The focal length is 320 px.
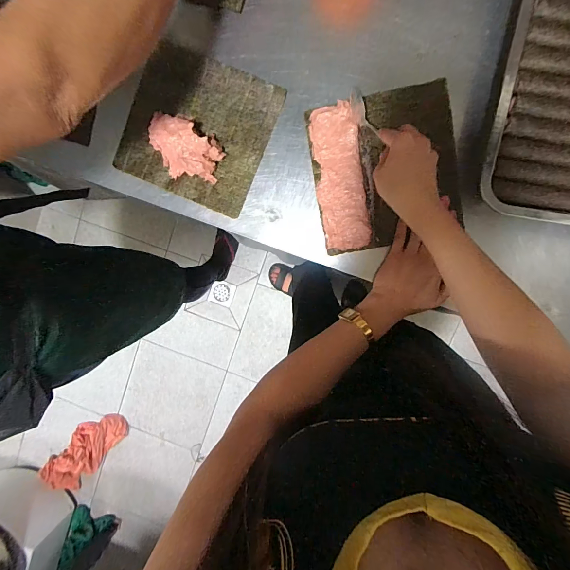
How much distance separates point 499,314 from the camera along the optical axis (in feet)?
1.040

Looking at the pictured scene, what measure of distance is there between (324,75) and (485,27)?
0.206m

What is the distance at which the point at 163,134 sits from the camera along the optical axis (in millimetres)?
435

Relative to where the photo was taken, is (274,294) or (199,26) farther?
(274,294)

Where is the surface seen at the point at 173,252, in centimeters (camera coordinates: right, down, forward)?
(-45.5, -13.2, 131.4)

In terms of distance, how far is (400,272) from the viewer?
17.02 inches

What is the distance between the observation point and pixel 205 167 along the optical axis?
1.457 feet

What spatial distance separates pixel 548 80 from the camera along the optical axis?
38.6 centimetres

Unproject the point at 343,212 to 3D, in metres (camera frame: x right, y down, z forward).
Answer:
(0.081, -0.099, 0.444)

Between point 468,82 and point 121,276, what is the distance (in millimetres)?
632

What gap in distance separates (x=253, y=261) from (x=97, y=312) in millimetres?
787

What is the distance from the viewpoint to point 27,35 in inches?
8.87

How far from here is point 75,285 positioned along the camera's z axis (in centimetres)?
49.7

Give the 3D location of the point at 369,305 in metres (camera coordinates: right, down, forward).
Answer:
(0.110, 0.026, 0.420)

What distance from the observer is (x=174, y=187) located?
1.527 ft

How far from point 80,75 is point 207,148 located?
0.630 ft

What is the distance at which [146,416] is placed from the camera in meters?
1.412

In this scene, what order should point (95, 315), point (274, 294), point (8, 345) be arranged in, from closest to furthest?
point (8, 345), point (95, 315), point (274, 294)

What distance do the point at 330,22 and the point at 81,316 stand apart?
55.2 centimetres

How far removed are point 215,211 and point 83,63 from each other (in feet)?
0.752

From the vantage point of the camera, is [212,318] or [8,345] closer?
[8,345]

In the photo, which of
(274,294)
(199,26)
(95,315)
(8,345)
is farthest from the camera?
(274,294)

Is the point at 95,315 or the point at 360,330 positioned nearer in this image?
the point at 360,330
